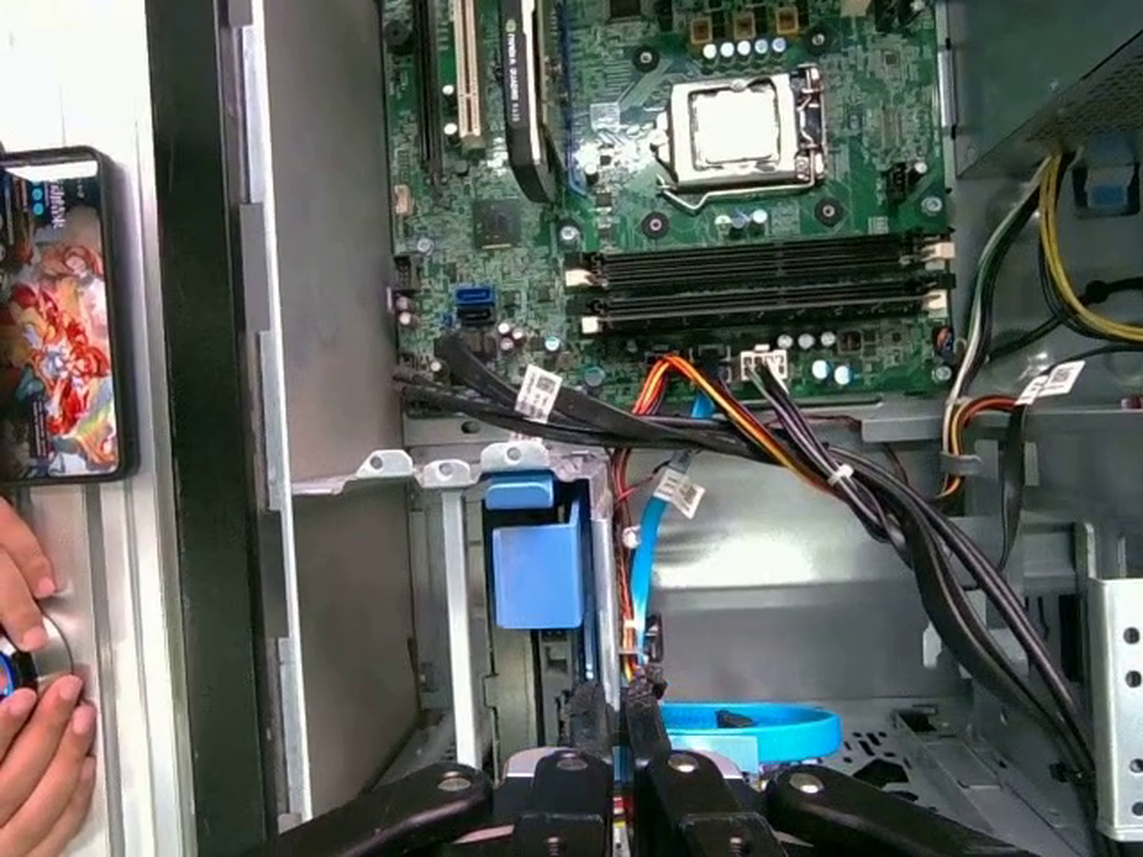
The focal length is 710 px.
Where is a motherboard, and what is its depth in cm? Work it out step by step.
Pixel: (633, 179)
Edges: (392, 202), (945, 202)
Apparent size = 945 − 392 = 553 px
Physical size ≈ 24.2 cm
Distance = focal length × physical size / apparent size = 710 × 24.2 / 553 = 31.1 cm
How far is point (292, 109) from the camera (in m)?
0.228
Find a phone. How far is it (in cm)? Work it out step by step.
Pixel: (65, 420)
Edges: (66, 149), (66, 482)
Apparent size = 482 − 149 = 333 px
Physical size ≈ 16.5 cm
Distance = focal length × physical size / apparent size = 710 × 16.5 / 333 = 35.2 cm
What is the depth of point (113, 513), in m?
0.362
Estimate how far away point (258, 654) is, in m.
0.171
